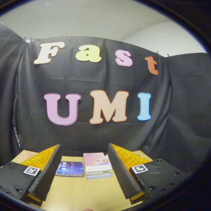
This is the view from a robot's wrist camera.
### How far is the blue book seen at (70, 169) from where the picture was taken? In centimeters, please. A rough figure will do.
45

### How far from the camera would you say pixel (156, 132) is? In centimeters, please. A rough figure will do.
98

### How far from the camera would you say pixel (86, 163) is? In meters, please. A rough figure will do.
0.49

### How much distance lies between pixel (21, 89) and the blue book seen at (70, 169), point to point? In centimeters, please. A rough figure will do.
84

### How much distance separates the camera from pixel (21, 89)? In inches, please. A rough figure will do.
23

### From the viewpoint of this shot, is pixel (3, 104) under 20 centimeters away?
No.

